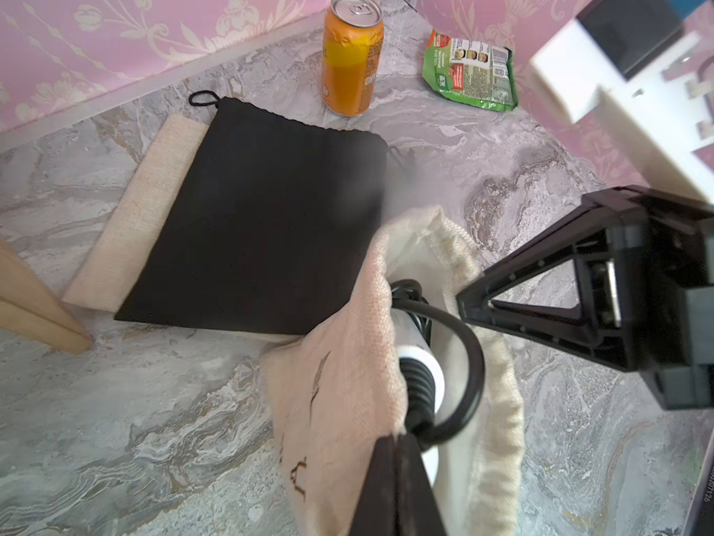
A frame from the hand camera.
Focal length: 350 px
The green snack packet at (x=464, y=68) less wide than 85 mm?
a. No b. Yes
a.
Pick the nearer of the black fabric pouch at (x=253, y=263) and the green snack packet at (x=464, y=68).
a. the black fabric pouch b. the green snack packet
a.
